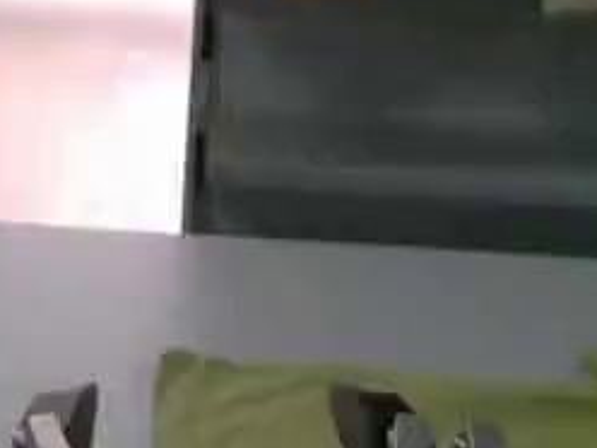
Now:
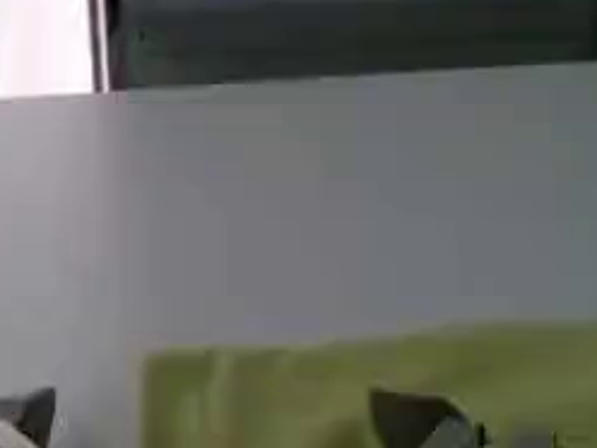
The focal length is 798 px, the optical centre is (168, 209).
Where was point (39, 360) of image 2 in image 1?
[115, 354]
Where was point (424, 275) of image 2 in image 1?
[330, 348]
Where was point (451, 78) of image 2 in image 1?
[404, 253]
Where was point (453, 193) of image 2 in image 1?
[368, 314]
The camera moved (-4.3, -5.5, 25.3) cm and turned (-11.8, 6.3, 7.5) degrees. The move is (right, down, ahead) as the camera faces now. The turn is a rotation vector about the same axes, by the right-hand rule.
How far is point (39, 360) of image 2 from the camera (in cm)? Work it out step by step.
In image 1: (115, 354)
Lens distortion: small
Without the rotation = (115, 354) rotated by (11.8, -6.3, -7.5) degrees = (36, 201)
Parallax in y = 201 - 360 = -159 px
Pixels from centre = 201 - 209 = -8 px
Depth = (focal length * move down - pixels from centre * move ahead) / parallax = (798 * (-5.5) - (-8) * 25.3) / (-159) = (-4389 - (-202.4)) / (-159) = -4186.6 / (-159) = 26.3 cm
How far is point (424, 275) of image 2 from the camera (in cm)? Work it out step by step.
In image 1: (330, 348)
Lens distortion: small
Without the rotation = (330, 348) rotated by (11.8, -6.3, -7.5) degrees = (244, 166)
Parallax in x = 244 - 424 = -180 px
Pixels from centre = 244 - 168 = 76 px
Depth = (focal length * move right - pixels from centre * move ahead) / parallax = (798 * (-4.3) - 76 * 25.3) / (-180) = (-3431.4 - 1922.8) / (-180) = -5354.2 / (-180) = 29.7 cm
